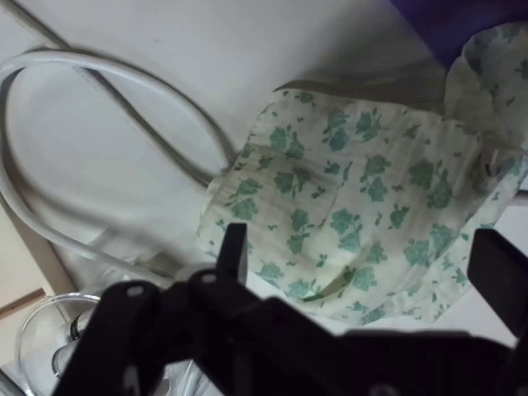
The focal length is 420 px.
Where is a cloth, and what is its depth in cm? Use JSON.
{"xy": [365, 182], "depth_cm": 23.0}
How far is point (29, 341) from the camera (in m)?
0.331
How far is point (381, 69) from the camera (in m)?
0.261
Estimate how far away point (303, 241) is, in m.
0.257
